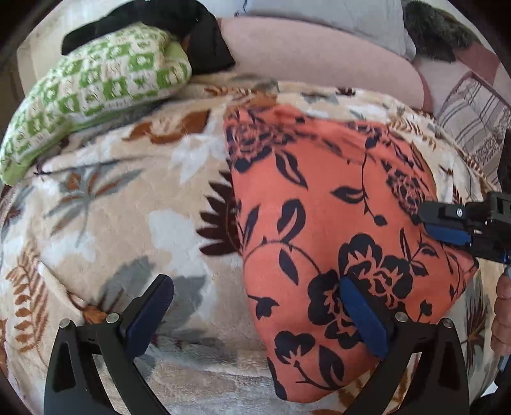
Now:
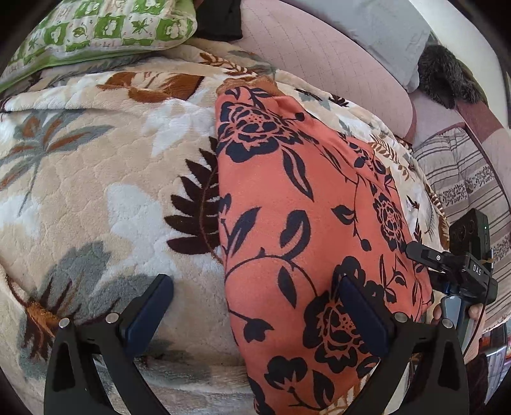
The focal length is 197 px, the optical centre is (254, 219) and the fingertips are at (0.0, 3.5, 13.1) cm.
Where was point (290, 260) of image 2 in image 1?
[287, 242]
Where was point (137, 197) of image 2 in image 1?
[173, 218]
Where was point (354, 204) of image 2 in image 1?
[362, 183]
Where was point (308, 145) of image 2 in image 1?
[302, 142]
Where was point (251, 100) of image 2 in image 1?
[250, 119]
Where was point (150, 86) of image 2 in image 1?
[167, 129]
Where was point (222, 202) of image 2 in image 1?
[235, 207]
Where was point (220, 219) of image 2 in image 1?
[237, 222]
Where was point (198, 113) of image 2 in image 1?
[213, 141]
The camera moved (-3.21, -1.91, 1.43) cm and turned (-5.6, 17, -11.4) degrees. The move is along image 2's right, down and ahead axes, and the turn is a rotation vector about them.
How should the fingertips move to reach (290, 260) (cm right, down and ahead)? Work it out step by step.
In image 1: (287, 242)
Lens distortion: small
Corrected for the turn = (287, 242) rotated by (5.6, -17, 11.4) degrees = (225, 223)
Parallax in x = 225 − 290 = -65 px
Pixels from centre = 225 − 254 = -29 px
Depth = (focal length × move right − pixels from centre × move ahead) / parallax = (197 × (-3.21) − (-29) × 1.43) / (-65) = (-632.37 − (-41.47)) / (-65) = -590.9 / (-65) = 9.1 cm
Right of the camera = (x − centre x) × depth / focal length = (290 − 254) × 9.1 / 197 = 1.7 cm
Down from the camera = (y − centre y) × depth / focal length = (260 − 219) × 9.1 / 197 = 1.9 cm
Offset = (right, down, depth) − fingertips = (1.7, 1.9, 9.1) − (0.0, 3.5, 13.1) = (1.7, -1.6, -4.0) cm
Is that point where the fingertips would close? no
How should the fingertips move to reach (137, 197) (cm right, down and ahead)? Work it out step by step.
In image 1: (173, 218)
Lens distortion: too large to triangulate
Depth ≈ 12.4 cm
Right of the camera ≈ -8.5 cm
Down from the camera ≈ -1.6 cm
Offset = (right, down, depth) − fingertips = (-8.5, -1.6, 12.4) − (0.0, 3.5, 13.1) = (-8.5, -5.1, -0.7) cm
Is that point where the fingertips would close? no
